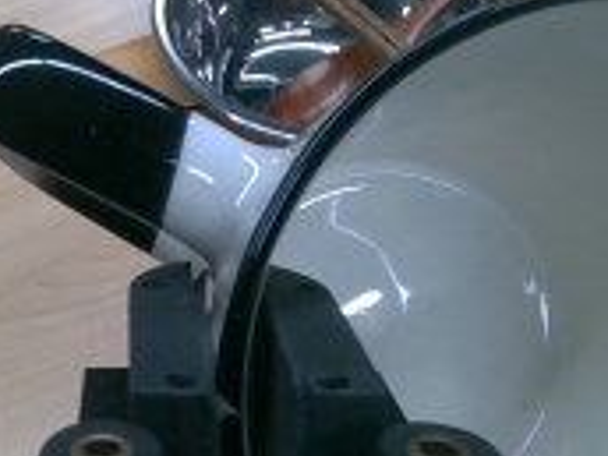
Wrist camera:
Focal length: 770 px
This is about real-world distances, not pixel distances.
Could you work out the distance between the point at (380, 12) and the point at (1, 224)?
Close to 0.181 m.
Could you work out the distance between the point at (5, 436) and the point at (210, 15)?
Close to 0.187 m.
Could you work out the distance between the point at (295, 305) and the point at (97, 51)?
Close to 0.279 m.
